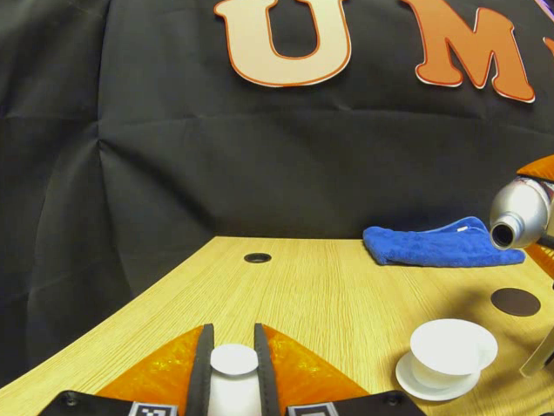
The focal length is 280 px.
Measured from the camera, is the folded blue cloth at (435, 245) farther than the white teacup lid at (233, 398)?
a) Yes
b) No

a)

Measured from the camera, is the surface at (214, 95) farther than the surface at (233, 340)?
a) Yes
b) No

a)

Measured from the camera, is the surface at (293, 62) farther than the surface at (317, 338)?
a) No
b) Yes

b)

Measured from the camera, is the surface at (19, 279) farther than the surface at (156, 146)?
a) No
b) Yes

a)

